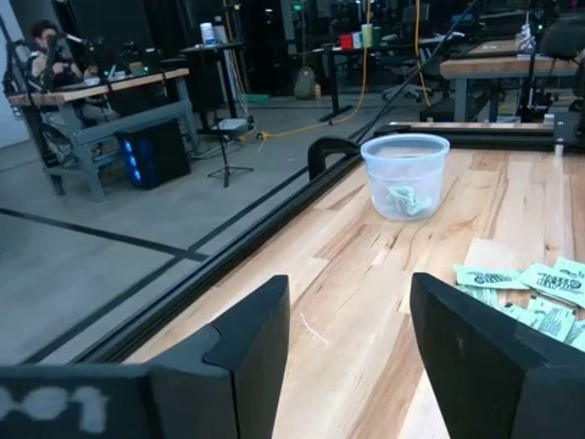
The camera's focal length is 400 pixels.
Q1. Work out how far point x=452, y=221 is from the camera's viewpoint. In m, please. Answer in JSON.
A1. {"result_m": 0.46}

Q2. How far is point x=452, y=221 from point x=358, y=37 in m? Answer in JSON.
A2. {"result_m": 3.47}

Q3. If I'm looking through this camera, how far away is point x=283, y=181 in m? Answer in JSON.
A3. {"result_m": 2.98}

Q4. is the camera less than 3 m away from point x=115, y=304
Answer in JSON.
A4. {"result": true}

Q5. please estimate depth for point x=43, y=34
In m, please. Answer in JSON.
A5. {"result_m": 3.10}

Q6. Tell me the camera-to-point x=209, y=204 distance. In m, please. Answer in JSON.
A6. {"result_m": 2.79}

